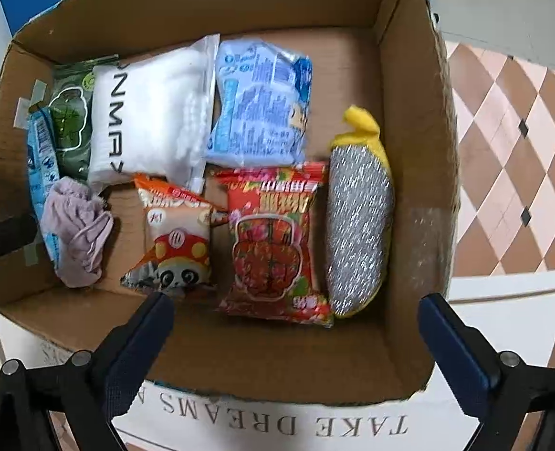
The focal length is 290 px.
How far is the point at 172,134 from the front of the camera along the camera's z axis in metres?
0.211

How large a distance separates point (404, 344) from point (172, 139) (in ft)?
0.706

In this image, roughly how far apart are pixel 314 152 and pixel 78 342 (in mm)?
238

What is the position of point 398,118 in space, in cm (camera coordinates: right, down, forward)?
(8.0, -7.1, 17.6)

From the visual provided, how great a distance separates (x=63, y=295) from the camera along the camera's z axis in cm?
24.7

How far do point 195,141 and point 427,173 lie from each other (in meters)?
0.165

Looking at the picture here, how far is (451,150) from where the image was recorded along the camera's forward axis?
10.8 centimetres

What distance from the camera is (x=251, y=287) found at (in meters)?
0.216

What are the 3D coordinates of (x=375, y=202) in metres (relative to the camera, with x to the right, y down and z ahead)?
(0.064, -0.015, 0.186)

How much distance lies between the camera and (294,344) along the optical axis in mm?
195

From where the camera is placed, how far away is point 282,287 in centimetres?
21.2

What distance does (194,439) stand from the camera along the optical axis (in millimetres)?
231

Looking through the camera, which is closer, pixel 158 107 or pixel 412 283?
pixel 412 283

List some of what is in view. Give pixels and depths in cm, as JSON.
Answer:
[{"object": "table cloth", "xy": [277, 424], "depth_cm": 21.7}, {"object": "cardboard box", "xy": [416, 126], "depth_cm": 14.5}, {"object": "white soft pack", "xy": [151, 123], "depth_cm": 20.9}]

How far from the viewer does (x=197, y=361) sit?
0.173 meters

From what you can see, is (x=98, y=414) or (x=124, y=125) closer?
(x=98, y=414)

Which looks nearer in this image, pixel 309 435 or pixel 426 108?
pixel 426 108

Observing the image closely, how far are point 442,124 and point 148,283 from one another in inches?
8.77
